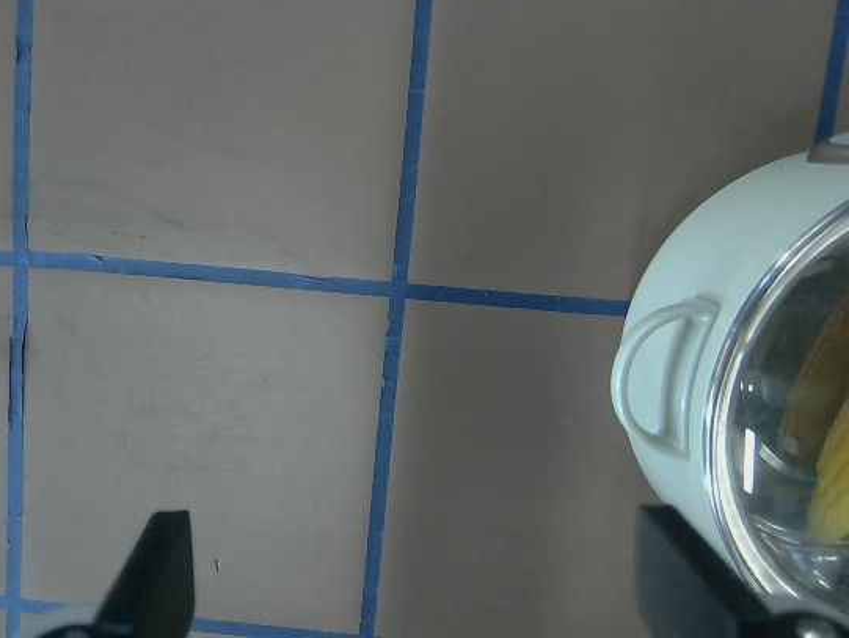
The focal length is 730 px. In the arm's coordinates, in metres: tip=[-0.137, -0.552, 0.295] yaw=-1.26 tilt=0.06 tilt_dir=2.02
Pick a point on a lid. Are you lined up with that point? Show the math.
Lid: pixel (777, 453)
Going straight down, the gripper lands at: (399, 302)
Gap right in the picture ≈ 0.207 m
Gap up in the picture ≈ -0.075 m
Picture right, in the arm's axes = (cos(yaw), sin(yaw)) = (cos(-1.26), sin(-1.26)) = (0.306, -0.952)
Picture up, in the arm's axes = (-sin(yaw), cos(yaw)) = (0.952, 0.306)
Move = gap right * picture right + gap up * picture up = 0.207 * (0.306, -0.952) + (-0.075) * (0.952, 0.306) = (-0.008, -0.220) m
Target = tip + move = (-0.137, -0.552) + (-0.008, -0.220) = (-0.145, -0.772) m
Length of the move = sqrt((-0.008)^2 + (-0.220)^2) = 0.220 m
Lined up (within 0.02 m)? 0.220 >= 0.02, so no
